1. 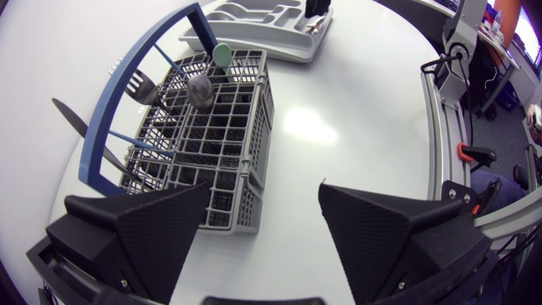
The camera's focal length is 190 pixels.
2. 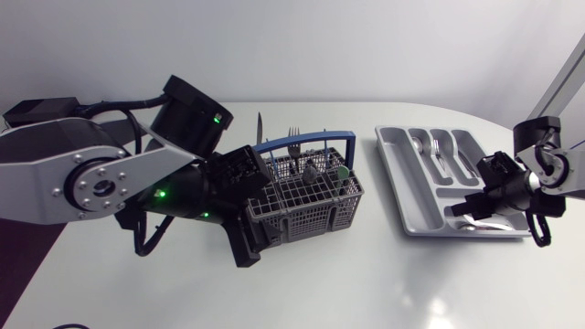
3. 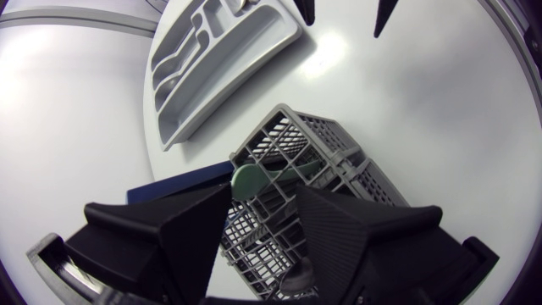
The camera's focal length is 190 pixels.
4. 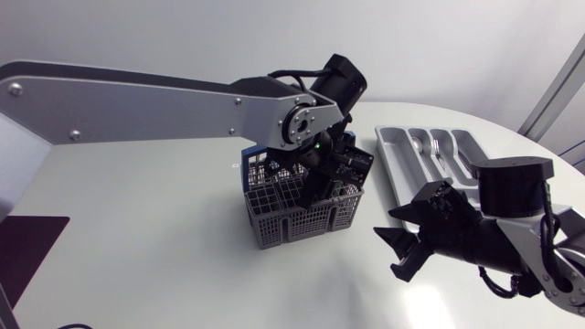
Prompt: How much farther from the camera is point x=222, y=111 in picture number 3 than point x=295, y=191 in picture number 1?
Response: 8.0 cm

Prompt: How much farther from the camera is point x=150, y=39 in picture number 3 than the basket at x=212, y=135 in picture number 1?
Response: 69.1 cm

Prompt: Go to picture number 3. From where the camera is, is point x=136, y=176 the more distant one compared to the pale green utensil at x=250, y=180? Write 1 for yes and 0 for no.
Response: 1

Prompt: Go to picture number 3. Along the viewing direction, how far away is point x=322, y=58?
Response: 22.2 cm

